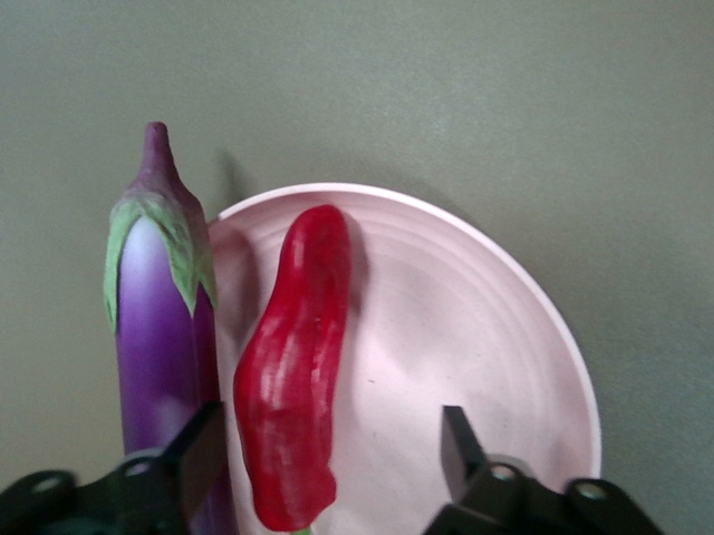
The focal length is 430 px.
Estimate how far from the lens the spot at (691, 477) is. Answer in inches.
Around 6.5 inches
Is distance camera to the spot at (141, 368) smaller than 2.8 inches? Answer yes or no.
No
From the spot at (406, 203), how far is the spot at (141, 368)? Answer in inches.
Around 4.4 inches
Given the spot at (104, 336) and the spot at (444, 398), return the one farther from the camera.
The spot at (104, 336)
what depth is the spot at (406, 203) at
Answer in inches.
Around 6.1 inches
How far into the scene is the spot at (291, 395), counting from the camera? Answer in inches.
Around 6.2 inches
